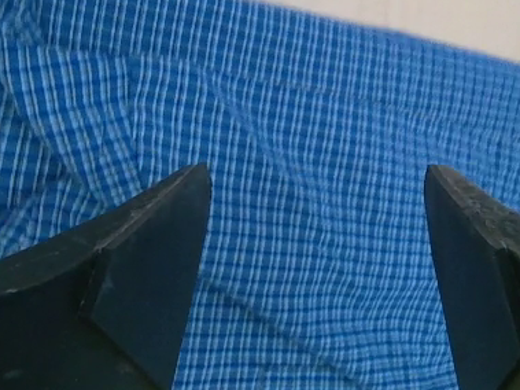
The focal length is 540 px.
In this image, the cloth at (66, 76) sits on the gripper's left.
Along the tool axis, the cloth at (66, 76) sits beyond the tool tip by 8.3 centimeters.
